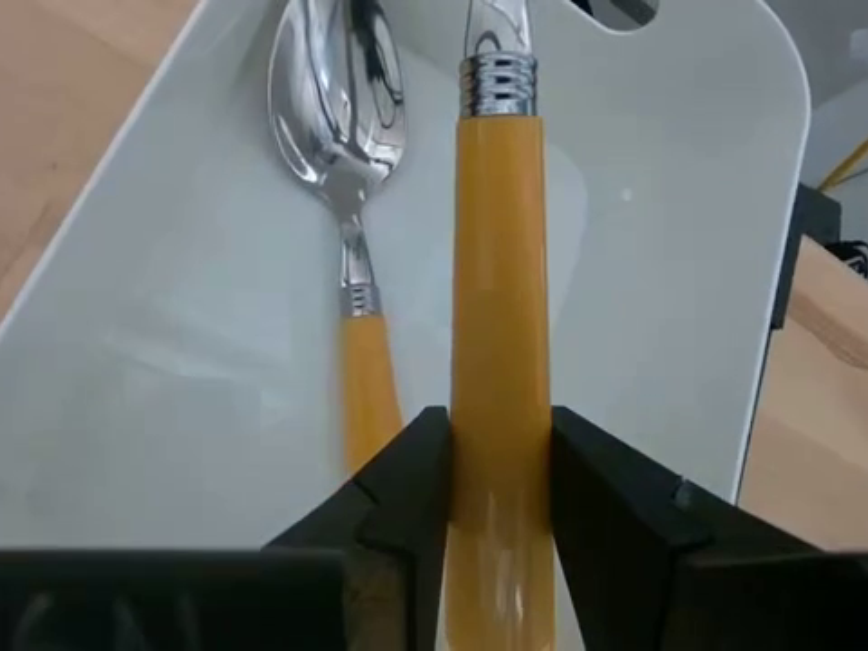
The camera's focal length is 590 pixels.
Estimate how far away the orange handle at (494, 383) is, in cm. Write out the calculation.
Actual size ≈ 1.5 cm
Edges: (452, 383), (548, 383)
Size in pixels = 548 - 452 = 96 px
Depth = focal length × actual size / size in pixels = 590 × 1.5 / 96 = 9.2 cm
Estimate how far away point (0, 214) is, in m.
0.147
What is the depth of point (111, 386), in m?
0.148
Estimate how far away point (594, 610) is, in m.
0.080
